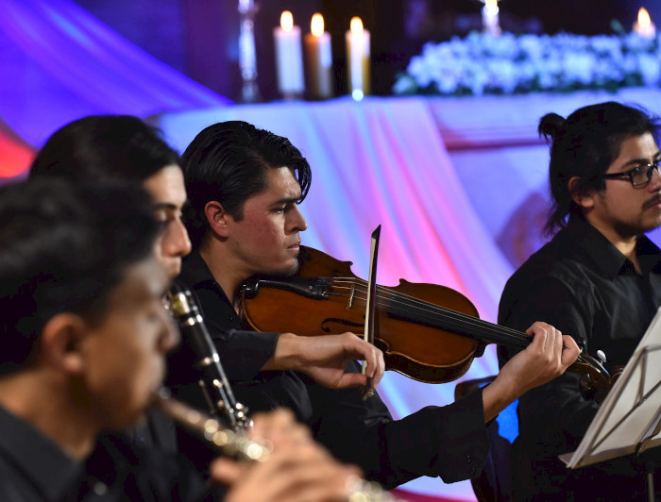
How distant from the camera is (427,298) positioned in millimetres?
4059

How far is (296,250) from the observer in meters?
3.99

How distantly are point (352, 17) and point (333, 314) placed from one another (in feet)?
17.8

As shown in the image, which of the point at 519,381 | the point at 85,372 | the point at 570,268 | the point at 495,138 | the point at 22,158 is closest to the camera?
the point at 85,372

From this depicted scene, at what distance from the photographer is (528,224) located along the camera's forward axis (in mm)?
7551

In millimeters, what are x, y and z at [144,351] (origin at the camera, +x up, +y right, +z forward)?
(-113, -209, 1827)

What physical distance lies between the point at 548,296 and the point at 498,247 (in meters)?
2.90

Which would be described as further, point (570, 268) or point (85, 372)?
point (570, 268)

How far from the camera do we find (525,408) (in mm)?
4352

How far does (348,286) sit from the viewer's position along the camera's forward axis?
12.9 ft

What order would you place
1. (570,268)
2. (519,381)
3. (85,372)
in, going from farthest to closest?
(570,268) → (519,381) → (85,372)

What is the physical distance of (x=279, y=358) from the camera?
3324 millimetres

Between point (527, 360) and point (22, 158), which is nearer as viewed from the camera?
point (527, 360)

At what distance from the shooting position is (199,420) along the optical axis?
6.35 ft

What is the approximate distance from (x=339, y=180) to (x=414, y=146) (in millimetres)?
488

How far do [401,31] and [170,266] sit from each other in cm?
660

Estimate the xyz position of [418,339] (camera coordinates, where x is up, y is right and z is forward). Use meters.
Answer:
(-0.21, 0.21, 3.87)

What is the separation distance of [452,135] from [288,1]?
4.89 ft

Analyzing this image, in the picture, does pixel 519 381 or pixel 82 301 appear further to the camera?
pixel 519 381

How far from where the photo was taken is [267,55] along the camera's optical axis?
834cm

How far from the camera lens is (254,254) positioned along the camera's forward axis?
3.90 meters

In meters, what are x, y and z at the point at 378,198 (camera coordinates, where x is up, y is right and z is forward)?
(0.22, 0.20, 6.95)

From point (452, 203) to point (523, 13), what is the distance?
2.98 m
